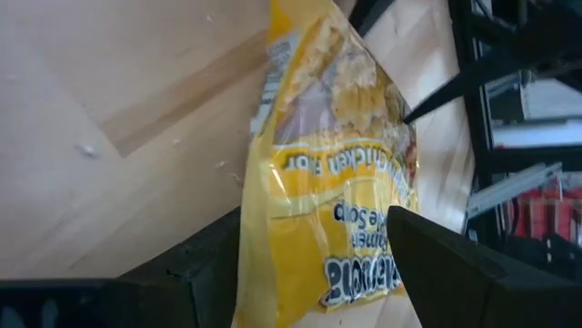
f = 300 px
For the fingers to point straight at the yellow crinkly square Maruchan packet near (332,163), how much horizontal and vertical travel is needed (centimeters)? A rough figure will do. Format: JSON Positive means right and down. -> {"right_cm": 0, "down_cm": -2}
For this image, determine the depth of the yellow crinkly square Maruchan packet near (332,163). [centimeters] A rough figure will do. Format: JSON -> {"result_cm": 11}
